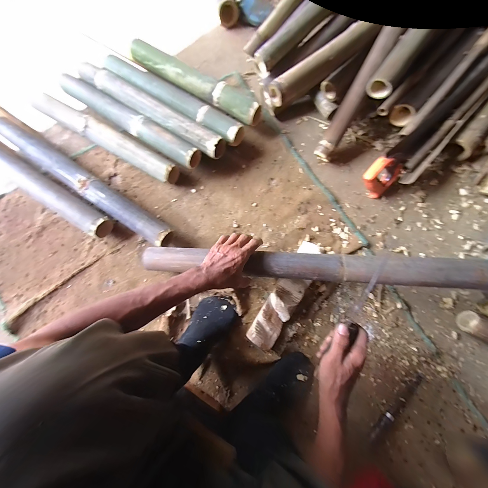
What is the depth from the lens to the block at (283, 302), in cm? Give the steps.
Opposite edges: (316, 245), (255, 346)
Real size parallel to the image plane ≈ 31.7 cm
Apparent size = √((316 − 255)² + (346 − 245)²) = 118 px
Focal length ≈ 210 px
Depth = focal length × real size / apparent size = 210 × 31.7 / 118 = 56.4 cm
